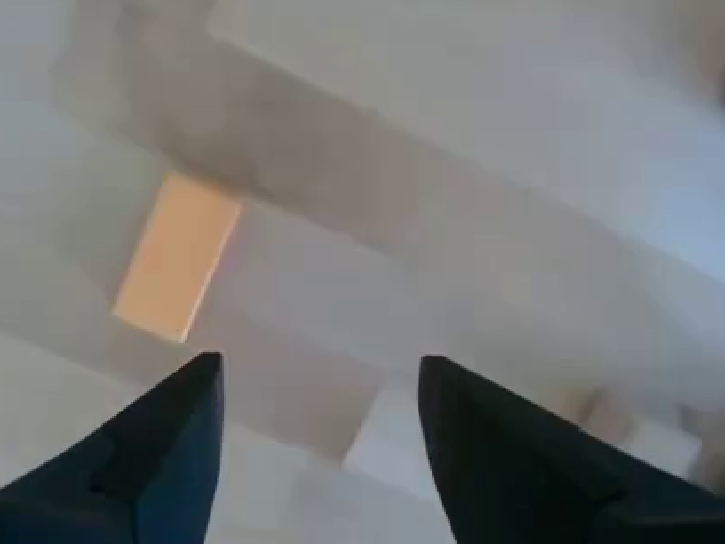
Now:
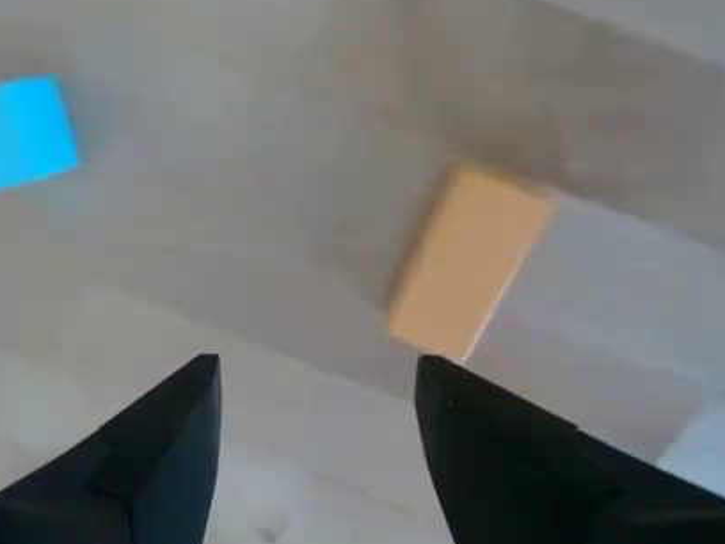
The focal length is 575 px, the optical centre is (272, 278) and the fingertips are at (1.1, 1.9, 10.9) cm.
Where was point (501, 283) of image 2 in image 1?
[203, 271]
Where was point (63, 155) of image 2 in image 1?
out of view
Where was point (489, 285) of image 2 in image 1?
[193, 273]
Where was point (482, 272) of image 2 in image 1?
[187, 262]
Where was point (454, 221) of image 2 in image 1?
[161, 217]
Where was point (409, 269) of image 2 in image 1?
[130, 261]
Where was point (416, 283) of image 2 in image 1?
[132, 271]
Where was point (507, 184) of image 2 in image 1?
[207, 189]
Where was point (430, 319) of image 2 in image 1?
[151, 306]
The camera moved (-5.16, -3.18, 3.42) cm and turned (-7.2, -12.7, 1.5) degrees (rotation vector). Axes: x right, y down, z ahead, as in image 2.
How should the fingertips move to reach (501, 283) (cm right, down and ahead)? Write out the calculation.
In image 1: (203, 271)
Lens distortion: small
With the camera's turn undone = (203, 271) rotated by (7.2, 12.7, -1.5) degrees = (330, 198)
Disparity in x = 330 - 501 = -171 px
Pixels from centre = 330 - 272 = 58 px
Depth = (focal length * move right - pixels from centre * move ahead) / disparity = (575 * (-5.16) - 58 * 3.42) / (-171) = (-2967 - 198.36) / (-171) = -3165.36 / (-171) = 18.5 cm
Right of the camera = (x - centre x) * depth / focal length = (501 - 272) * 18.5 / 575 = 7.4 cm
Down from the camera = (y - centre y) * depth / focal length = (283 - 278) * 18.5 / 575 = 0.2 cm
Offset = (right, down, depth) - fingertips = (7.4, 0.2, 18.5) - (1.1, 1.9, 10.9) = (6.3, -1.7, 7.6) cm
Between the fingers? no
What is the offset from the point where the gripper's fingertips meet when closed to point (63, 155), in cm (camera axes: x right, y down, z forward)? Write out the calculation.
In image 1: out of view, so can't triangulate
Estimated depth ≈ 19.4 cm
Right of the camera = (x - centre x) * depth / focal length = (63 - 272) * 19.4 / 575 = -7.1 cm
Down from the camera = (y - centre y) * depth / focal length = (155 - 278) * 19.4 / 575 = -4.1 cm
Offset = (right, down, depth) - fingertips = (-7.1, -4.1, 19.4) - (1.1, 1.9, 10.9) = (-8.2, -6.0, 8.5) cm
Between the fingers? no
